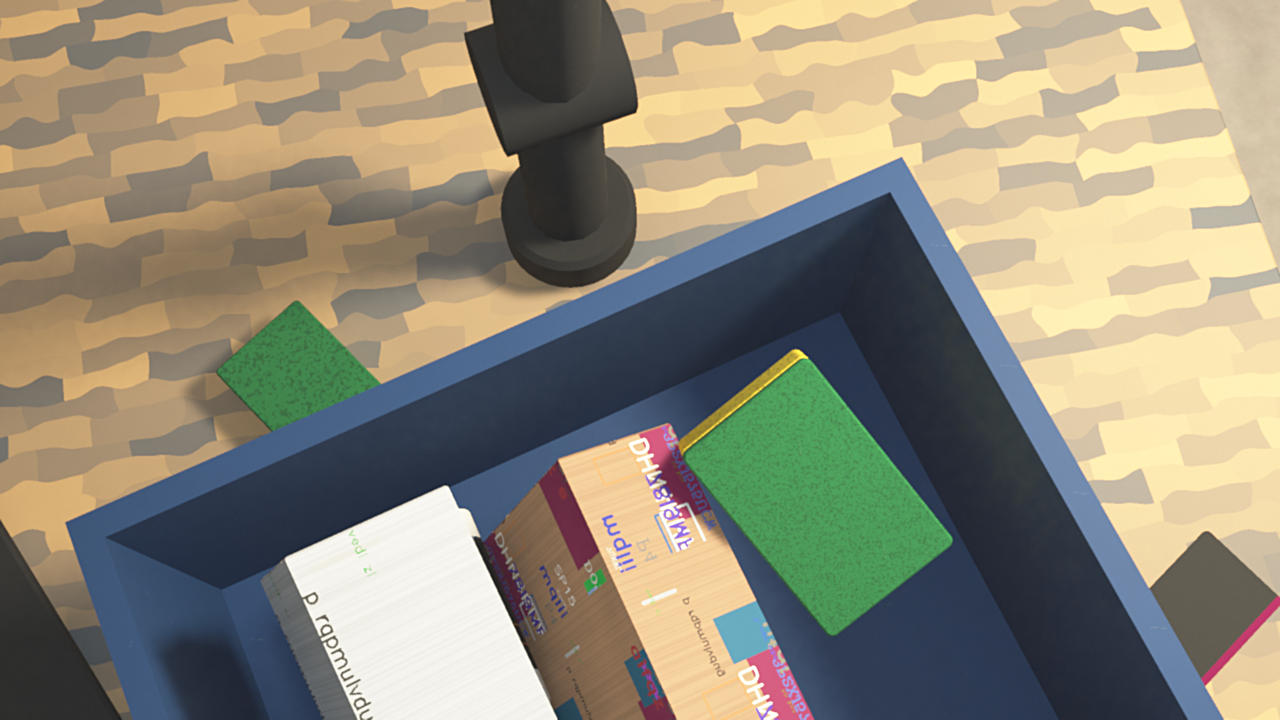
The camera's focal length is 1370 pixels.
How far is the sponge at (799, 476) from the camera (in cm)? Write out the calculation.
Actual size ~ 10.9 cm
Endpoints: (735, 396), (891, 591)
Size in pixels = sqrt((891 - 735)**2 + (591 - 396)**2) = 250 px
Distance from the camera = focal length * actual size / size in pixels = 1370 * 10.9 / 250 = 59.7 cm
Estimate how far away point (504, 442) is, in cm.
71.7
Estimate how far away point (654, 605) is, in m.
0.57
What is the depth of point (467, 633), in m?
0.55
